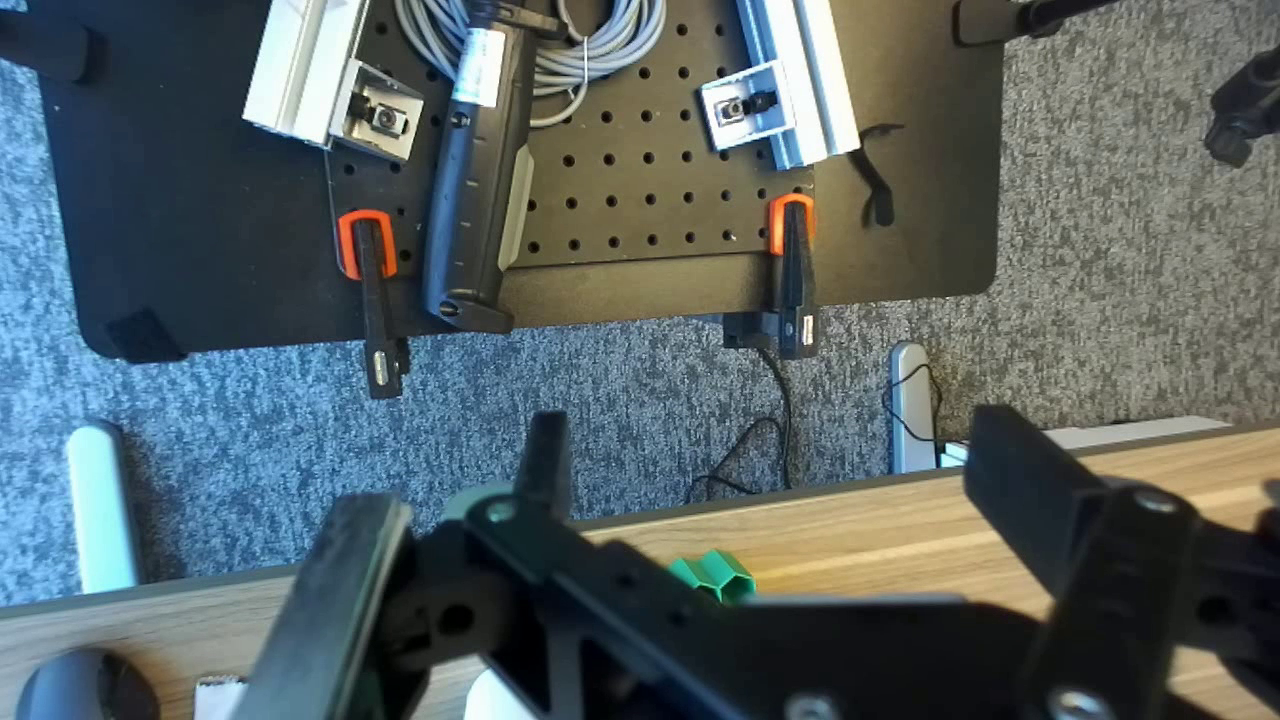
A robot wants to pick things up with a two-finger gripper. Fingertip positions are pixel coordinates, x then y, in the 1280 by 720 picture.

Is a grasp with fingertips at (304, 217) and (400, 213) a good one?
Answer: No

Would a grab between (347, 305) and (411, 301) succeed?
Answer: Yes

